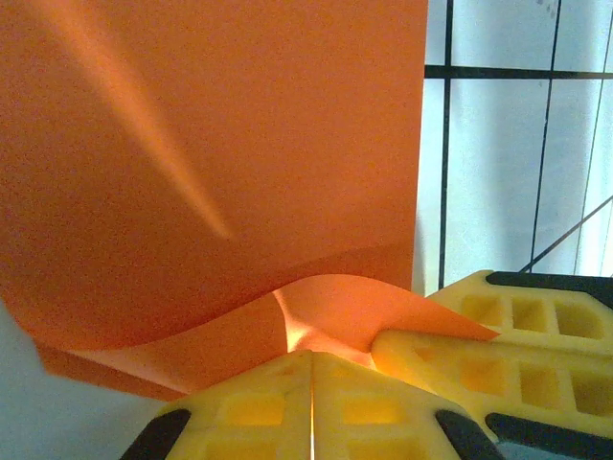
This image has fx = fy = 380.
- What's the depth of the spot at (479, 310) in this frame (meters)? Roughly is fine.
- 0.12 meters or so.
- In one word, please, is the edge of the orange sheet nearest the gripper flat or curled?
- Curled
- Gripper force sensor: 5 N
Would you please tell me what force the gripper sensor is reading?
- 5 N
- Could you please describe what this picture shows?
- A close-up wrist-camera view shows yellow gripper fingers at a curled orange sheet that looks like paper, lying on a pale surface marked with black lines.
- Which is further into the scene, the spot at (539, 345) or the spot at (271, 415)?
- The more distant is the spot at (539, 345).
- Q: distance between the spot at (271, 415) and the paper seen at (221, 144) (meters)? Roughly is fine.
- Looks like 0.05 meters.
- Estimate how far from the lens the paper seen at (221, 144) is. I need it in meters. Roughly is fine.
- About 0.07 meters.
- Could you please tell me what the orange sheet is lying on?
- A pale surface with black lines
